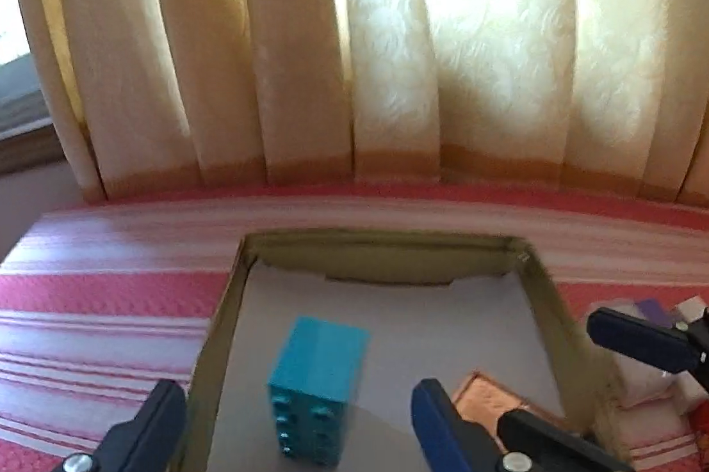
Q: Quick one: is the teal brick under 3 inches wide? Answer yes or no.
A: yes
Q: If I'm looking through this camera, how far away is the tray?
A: 7.7 inches
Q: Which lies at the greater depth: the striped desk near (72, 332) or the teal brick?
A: the striped desk
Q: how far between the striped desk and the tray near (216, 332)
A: 5.7 inches
